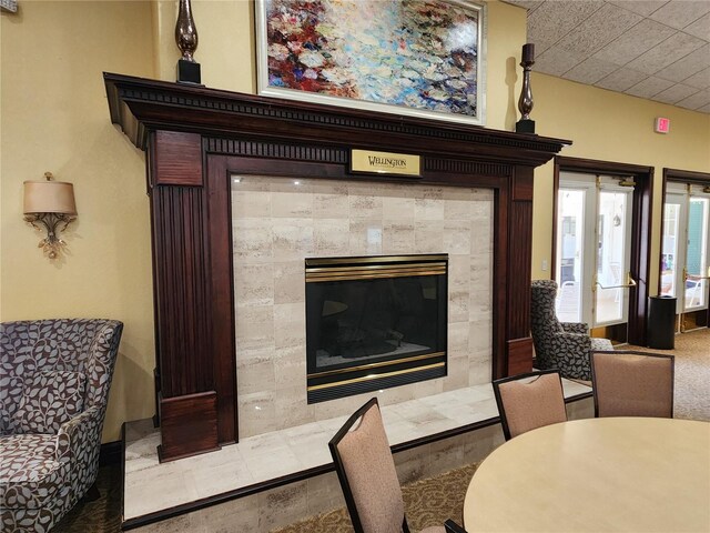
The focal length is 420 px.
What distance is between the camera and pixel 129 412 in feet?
9.43

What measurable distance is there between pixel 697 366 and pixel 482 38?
4299 mm

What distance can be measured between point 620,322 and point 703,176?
251cm

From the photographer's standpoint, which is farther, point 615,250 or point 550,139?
point 615,250

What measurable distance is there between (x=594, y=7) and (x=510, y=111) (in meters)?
1.08

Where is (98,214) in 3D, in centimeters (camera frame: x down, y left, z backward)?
(-33, 164, -271)

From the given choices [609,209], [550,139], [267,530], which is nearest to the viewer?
[267,530]

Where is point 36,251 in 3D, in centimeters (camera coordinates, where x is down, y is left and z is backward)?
(-9, 193, -257)

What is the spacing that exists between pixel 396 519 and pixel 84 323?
2110mm

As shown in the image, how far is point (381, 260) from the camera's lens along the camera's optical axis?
2961 mm

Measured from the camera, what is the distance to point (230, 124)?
7.50ft

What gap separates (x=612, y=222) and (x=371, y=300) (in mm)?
3913

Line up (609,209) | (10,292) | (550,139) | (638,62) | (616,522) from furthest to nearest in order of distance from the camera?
(609,209) > (638,62) > (550,139) > (10,292) > (616,522)

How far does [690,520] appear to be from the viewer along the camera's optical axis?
118 centimetres

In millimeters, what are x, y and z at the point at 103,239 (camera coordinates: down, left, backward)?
(-175, 1619, -2736)

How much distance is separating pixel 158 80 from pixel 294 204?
38.2 inches

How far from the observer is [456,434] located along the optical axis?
8.66ft

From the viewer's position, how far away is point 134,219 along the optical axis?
2.80 m

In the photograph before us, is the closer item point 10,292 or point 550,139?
point 10,292

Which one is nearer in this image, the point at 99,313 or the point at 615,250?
the point at 99,313

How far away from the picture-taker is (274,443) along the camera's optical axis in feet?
8.20

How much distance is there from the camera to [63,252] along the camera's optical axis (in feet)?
8.66

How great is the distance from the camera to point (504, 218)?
11.0ft
